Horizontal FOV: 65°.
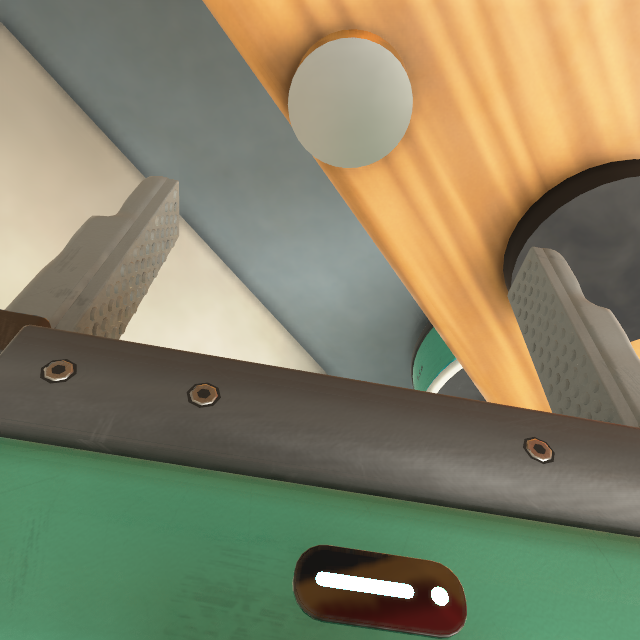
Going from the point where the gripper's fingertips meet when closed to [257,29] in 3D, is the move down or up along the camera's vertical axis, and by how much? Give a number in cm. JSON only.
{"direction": "up", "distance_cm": 13.8}

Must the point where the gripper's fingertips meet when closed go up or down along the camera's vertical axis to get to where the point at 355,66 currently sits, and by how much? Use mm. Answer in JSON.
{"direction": "up", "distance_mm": 110}

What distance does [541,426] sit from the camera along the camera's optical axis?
0.079 meters

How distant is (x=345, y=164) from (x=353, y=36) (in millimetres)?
68

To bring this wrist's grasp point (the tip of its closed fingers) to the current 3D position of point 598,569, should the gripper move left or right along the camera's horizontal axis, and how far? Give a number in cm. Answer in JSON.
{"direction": "right", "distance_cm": 2.3}

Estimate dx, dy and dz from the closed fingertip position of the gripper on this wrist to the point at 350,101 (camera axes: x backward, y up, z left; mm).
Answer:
(-119, 96, -7)

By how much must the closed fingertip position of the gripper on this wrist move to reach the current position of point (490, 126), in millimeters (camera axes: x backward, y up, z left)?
(-146, 93, -94)

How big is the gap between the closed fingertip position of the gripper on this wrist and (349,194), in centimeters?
19.2

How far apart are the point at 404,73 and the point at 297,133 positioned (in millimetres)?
67

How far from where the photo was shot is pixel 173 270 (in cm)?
108.0

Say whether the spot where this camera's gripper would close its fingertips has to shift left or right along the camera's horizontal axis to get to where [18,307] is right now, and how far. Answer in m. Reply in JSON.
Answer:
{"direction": "left", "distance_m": 0.069}

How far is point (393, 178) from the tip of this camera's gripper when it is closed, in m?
0.188

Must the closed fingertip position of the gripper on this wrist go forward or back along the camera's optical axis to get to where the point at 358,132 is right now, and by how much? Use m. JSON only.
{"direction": "forward", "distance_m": 0.129}

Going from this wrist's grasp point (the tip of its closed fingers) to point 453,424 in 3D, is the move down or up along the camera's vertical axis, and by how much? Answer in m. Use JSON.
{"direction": "down", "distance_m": 0.042}

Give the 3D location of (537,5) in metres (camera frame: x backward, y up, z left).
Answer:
(-0.269, 0.168, -0.116)

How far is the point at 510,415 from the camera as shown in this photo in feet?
0.263

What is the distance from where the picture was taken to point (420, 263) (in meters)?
0.373

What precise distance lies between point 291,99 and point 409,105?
0.217 feet

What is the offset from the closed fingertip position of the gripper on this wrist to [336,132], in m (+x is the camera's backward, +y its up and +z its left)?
(-0.130, 0.083, 0.001)

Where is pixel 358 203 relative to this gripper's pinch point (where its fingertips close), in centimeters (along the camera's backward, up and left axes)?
(-18.6, 5.5, -1.6)
